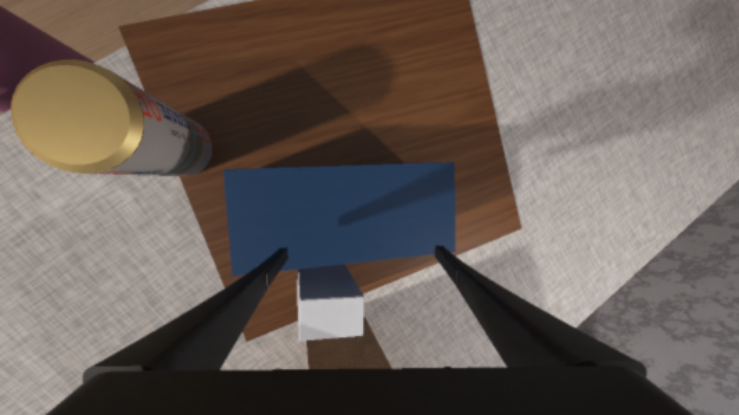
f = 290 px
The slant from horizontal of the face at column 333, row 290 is 90 degrees.
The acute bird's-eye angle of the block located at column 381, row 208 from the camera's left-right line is 2 degrees.
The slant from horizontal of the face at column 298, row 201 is 0 degrees.
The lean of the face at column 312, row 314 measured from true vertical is 90 degrees.
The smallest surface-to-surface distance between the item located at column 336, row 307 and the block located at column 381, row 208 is 24 millimetres.
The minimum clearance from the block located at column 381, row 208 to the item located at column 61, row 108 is 32 millimetres.
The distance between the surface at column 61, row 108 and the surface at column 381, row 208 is 181 millimetres.
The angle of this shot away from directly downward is 16 degrees.
